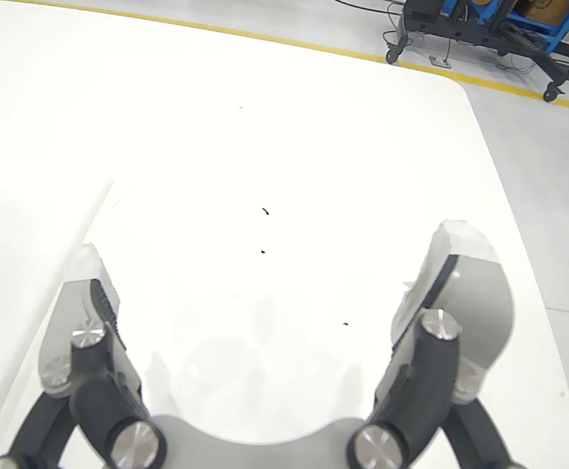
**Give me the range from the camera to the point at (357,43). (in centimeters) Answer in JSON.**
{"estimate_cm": 195.2}

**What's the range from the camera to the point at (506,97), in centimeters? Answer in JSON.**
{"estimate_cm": 185.3}

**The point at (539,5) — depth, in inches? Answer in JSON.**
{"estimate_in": 82.6}

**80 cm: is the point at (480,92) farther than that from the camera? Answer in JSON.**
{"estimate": true}

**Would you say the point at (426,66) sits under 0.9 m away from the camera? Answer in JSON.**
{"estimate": false}

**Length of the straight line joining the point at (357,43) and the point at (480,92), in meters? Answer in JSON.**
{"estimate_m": 0.733}

